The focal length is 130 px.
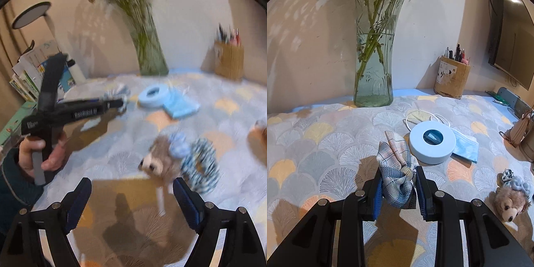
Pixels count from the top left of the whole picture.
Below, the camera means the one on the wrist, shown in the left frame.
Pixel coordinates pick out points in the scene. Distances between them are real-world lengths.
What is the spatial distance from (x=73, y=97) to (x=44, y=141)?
0.311 meters

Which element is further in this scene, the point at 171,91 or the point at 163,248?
the point at 171,91

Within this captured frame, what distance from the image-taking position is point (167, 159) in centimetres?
14.7

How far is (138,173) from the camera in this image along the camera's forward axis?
164 millimetres

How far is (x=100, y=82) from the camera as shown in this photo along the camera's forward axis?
43.9 centimetres

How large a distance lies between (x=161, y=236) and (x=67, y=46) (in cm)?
70.0

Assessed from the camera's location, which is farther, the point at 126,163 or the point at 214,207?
the point at 126,163

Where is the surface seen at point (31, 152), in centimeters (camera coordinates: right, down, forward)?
(-16.9, 2.7, 15.9)

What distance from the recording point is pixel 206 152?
145 millimetres

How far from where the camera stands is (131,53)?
40.4cm

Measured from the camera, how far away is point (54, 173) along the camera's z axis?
197 millimetres

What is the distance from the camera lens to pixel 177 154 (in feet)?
0.467

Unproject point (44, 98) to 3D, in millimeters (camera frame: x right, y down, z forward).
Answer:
(-115, -50, 133)

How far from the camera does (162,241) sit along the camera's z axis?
0.096 m

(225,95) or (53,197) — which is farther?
(225,95)

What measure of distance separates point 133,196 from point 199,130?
140 mm

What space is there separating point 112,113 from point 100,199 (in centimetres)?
18.2
